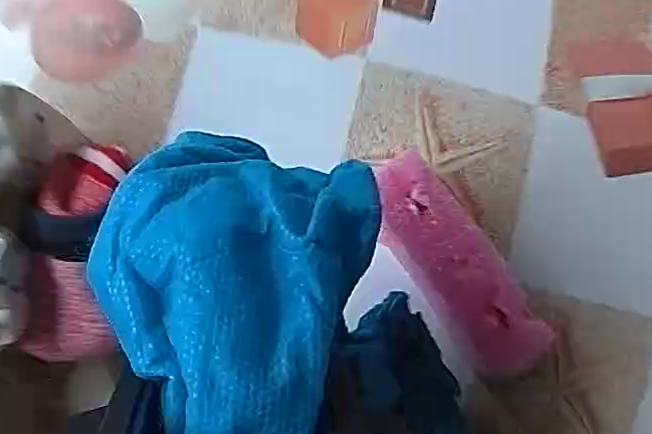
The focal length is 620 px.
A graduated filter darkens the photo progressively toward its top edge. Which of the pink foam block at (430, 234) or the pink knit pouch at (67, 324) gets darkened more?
The pink foam block

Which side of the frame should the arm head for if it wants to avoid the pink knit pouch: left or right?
Right

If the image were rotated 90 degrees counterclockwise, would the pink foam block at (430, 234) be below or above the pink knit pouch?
Above

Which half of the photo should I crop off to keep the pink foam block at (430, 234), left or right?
Left

